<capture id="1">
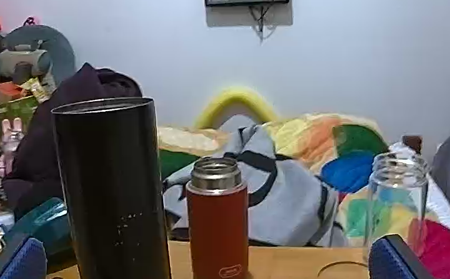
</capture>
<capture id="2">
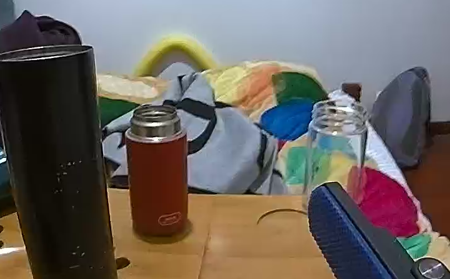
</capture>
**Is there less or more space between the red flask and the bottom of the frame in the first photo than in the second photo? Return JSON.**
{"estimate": "less"}

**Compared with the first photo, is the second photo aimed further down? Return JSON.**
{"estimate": "yes"}

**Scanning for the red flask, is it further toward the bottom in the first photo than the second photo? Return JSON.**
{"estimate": "yes"}

